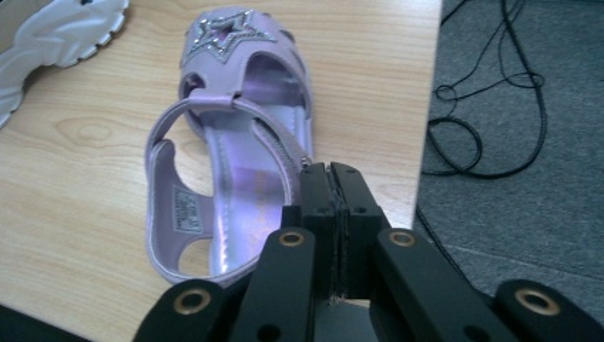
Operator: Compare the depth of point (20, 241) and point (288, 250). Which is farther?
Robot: point (20, 241)
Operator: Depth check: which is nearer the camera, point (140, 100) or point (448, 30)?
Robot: point (140, 100)
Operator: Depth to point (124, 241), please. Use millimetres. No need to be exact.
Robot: 165 mm
